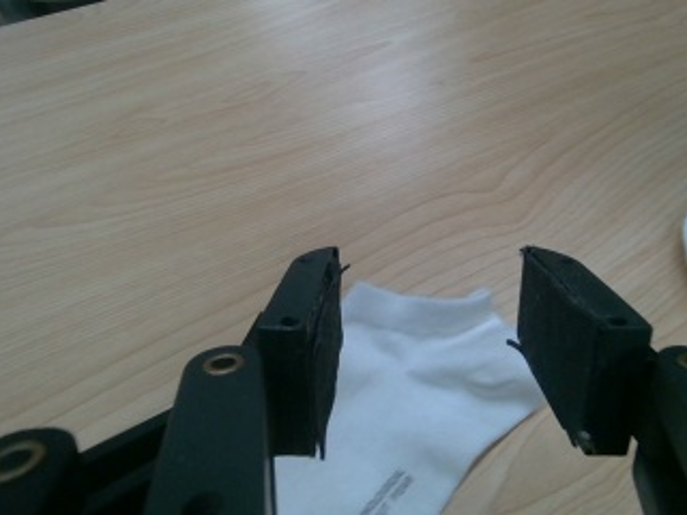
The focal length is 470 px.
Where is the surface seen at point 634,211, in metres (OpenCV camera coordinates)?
(0.154, -0.024, 0.234)

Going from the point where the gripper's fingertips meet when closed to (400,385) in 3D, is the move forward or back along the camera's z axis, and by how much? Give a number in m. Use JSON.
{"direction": "forward", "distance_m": 0.073}

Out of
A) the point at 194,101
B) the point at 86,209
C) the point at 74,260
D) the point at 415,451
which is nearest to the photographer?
the point at 415,451

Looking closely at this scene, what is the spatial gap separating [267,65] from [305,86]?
40mm

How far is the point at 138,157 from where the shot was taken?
28.5 cm

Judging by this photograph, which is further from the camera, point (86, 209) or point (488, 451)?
point (86, 209)

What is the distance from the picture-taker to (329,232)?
24.1 centimetres

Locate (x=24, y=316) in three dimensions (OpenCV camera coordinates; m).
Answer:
(-0.146, 0.027, 0.226)

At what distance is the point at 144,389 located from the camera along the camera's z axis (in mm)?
200

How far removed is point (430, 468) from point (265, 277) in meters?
0.11

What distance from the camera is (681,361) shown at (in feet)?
0.21

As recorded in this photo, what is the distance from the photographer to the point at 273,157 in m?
0.28

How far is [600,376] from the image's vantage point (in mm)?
70

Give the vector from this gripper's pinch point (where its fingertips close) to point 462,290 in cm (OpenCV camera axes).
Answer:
(3.7, 0.8, 10.2)

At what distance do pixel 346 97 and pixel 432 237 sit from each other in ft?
0.42

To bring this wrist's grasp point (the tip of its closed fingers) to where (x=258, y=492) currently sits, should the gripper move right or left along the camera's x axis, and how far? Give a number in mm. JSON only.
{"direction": "left", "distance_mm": 28}

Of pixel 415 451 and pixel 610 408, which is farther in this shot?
pixel 415 451

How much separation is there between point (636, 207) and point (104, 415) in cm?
27.1

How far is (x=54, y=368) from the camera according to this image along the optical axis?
20.9 centimetres

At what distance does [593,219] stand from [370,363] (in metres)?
0.14

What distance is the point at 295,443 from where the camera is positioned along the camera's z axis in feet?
0.26

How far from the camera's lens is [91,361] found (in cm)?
21.0

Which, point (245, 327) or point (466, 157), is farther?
point (466, 157)

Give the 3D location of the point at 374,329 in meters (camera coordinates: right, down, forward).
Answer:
(0.014, 0.031, 0.199)

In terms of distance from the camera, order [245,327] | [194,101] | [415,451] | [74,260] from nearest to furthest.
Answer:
[415,451], [245,327], [74,260], [194,101]

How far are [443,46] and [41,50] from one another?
0.30 metres

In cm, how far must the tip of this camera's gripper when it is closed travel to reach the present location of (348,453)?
9.2
